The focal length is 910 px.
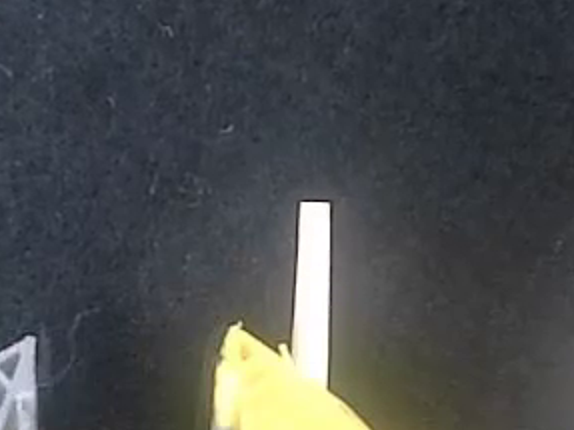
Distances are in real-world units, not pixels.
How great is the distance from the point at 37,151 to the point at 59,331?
0.027m

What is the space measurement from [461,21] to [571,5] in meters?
0.018

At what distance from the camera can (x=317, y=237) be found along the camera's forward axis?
0.142m

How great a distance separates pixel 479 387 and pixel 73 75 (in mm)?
80

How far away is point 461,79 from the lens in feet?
0.484

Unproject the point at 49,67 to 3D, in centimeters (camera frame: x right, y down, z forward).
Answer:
(-3.5, -2.2, 13.0)

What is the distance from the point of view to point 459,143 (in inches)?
5.83

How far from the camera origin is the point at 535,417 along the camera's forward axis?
6.04 inches

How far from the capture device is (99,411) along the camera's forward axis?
134 millimetres

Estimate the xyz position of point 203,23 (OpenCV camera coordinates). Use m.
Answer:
(-0.012, -0.029, 0.136)

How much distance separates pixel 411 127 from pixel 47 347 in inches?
2.57

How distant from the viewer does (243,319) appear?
140 mm

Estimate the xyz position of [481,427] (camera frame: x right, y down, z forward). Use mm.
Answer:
(30, 34, 151)

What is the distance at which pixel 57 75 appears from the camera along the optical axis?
0.428 feet

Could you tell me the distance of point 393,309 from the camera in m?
0.146

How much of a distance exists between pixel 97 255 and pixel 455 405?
0.062 metres

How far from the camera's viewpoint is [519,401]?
15.3 cm

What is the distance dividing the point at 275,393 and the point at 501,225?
0.052 metres
